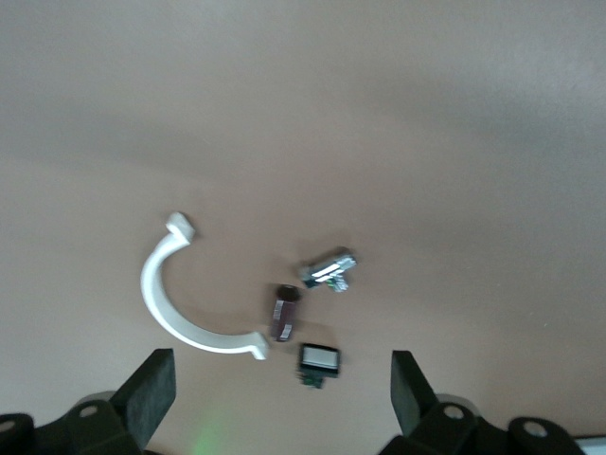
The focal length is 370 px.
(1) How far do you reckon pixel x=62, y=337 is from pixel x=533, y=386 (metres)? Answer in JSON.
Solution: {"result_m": 0.620}
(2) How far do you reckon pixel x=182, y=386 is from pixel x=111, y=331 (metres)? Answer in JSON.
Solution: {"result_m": 0.125}
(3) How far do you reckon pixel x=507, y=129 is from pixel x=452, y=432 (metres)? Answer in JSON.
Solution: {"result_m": 0.306}
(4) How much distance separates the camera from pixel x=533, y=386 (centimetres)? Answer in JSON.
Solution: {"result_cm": 47.1}
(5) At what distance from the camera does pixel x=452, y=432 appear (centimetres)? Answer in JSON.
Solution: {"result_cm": 9.6}
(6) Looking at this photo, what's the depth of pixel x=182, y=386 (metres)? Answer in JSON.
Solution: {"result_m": 0.511}
